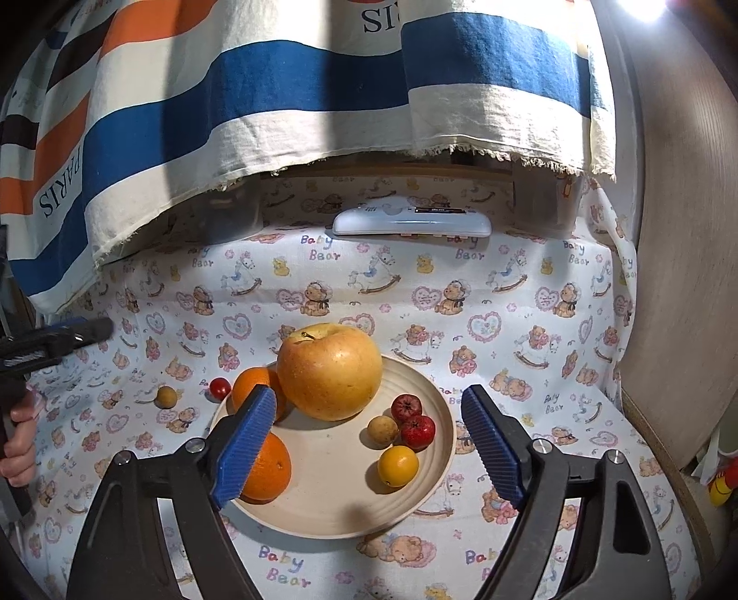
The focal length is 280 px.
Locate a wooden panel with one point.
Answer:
[682, 277]

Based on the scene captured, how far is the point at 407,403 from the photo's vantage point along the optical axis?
0.220 m

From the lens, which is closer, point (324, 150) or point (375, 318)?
point (324, 150)

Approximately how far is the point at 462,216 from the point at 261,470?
239 millimetres

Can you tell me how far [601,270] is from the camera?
0.234m

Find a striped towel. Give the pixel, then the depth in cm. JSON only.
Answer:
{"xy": [276, 93], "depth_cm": 15.0}

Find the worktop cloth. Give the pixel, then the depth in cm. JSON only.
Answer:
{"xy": [531, 323], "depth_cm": 25.5}

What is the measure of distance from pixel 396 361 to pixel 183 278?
24.1cm

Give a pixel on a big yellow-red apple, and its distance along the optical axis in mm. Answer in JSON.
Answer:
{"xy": [330, 371], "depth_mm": 193}

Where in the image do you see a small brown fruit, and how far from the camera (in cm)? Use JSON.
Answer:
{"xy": [381, 429], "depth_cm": 19.7}

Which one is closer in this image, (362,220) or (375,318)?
(362,220)

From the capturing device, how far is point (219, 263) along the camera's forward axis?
0.820ft

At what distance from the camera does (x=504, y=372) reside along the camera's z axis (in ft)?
0.883

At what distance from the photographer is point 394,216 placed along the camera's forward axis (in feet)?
0.748

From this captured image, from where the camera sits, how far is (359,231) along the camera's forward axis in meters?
0.235

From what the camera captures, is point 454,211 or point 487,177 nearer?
point 454,211

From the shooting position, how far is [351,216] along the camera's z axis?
9.28 inches

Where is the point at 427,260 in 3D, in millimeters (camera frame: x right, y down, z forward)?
(51, -45, 243)

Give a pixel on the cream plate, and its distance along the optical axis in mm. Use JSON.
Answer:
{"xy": [440, 453], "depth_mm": 183}

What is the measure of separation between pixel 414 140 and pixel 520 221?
0.155 m

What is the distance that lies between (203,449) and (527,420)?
0.971 feet

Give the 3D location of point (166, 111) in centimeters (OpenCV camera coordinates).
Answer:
(-18.0, -17.7, 15.4)

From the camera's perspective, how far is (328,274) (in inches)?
9.92
